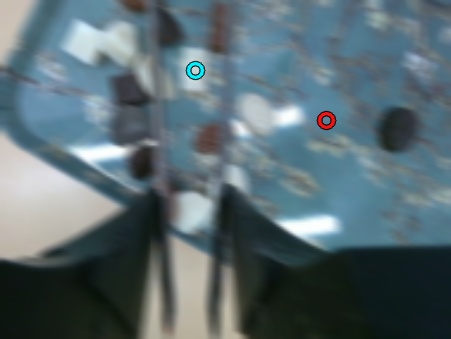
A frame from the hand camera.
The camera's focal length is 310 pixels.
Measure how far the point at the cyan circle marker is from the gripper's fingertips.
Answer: 0.120 m
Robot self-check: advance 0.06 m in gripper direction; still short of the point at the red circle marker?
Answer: yep
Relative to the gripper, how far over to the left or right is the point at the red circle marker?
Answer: 0.106 m to the right
